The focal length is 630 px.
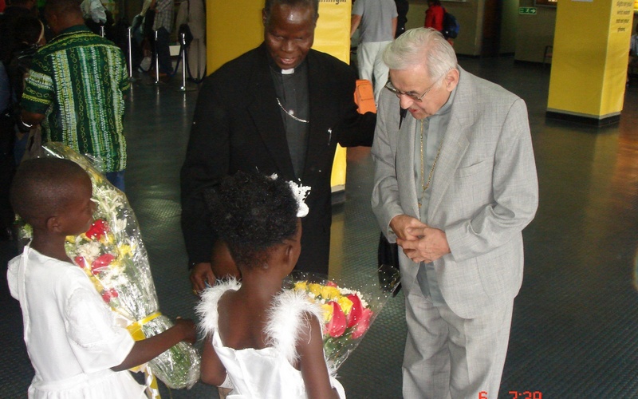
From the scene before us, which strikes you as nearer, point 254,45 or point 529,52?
point 254,45

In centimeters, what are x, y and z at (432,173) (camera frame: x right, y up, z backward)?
(36, 8, -201)

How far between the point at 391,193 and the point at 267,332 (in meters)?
0.89

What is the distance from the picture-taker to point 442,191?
1.96 meters

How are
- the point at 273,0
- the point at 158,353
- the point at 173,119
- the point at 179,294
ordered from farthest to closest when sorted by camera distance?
the point at 173,119
the point at 179,294
the point at 273,0
the point at 158,353

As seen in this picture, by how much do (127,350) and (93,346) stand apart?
0.10 meters

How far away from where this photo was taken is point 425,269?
84.9 inches

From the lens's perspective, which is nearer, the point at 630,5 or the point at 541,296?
the point at 541,296

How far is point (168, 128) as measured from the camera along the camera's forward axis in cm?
805

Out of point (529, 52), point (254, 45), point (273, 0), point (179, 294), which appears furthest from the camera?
point (529, 52)

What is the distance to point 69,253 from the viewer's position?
71.6 inches

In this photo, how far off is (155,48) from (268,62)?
32.1ft

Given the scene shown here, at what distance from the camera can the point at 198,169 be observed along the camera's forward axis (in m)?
2.11

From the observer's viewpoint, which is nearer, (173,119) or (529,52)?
(173,119)

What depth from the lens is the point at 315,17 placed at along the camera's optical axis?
6.86ft

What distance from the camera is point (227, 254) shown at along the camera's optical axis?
1854 mm

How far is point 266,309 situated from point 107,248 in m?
0.65

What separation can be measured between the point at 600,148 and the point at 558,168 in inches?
51.7

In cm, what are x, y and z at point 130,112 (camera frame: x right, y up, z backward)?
(-265, 123, -890)

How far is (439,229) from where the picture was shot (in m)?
1.96

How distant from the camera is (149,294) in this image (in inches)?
76.5

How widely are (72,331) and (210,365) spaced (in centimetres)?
35

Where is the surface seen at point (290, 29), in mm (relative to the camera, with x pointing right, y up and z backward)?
(-90, 542, -2014)
